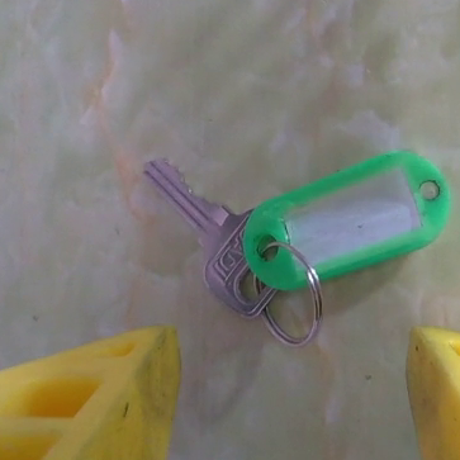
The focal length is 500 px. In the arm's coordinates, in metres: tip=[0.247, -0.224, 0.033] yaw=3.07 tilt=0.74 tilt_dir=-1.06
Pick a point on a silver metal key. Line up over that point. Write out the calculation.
Silver metal key: at (217, 226)
Where the gripper would land: (334, 300)
Offset right in the picture ≈ -0.032 m
Offset up in the picture ≈ 0.017 m
Picture right, in the arm's axes = (cos(yaw), sin(yaw)) = (cos(3.07), sin(3.07)) = (-0.997, 0.072)
Picture up, in the arm's axes = (-sin(yaw), cos(yaw)) = (-0.072, -0.997)
Move = offset right * picture right + offset up * picture up = -0.032 * (-0.997, 0.072) + 0.017 * (-0.072, -0.997) = (0.031, -0.019) m
Target = tip + move = (0.247, -0.224) + (0.031, -0.019) = (0.278, -0.243) m
Distance to move = sqrt(0.031^2 + (-0.019)^2) = 0.036 m
Already lined up (within 0.02 m)? 0.036 >= 0.02, so no
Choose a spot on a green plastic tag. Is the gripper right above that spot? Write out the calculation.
Green plastic tag: at (380, 208)
Where the gripper would land: (334, 300)
Offset right in the picture ≈ 0.010 m
Offset up in the picture ≈ 0.022 m
Picture right, in the arm's axes = (cos(yaw), sin(yaw)) = (cos(3.07), sin(3.07)) = (-0.997, 0.072)
Picture up, in the arm's axes = (-sin(yaw), cos(yaw)) = (-0.072, -0.997)
Move = offset right * picture right + offset up * picture up = 0.010 * (-0.997, 0.072) + 0.022 * (-0.072, -0.997) = (-0.012, -0.021) m
Target = tip + move = (0.247, -0.224) + (-0.012, -0.021) = (0.235, -0.245) m
Distance to move = sqrt((-0.012)^2 + (-0.021)^2) = 0.024 m
Lined up (within 0.02 m)? 0.024 >= 0.02, so no
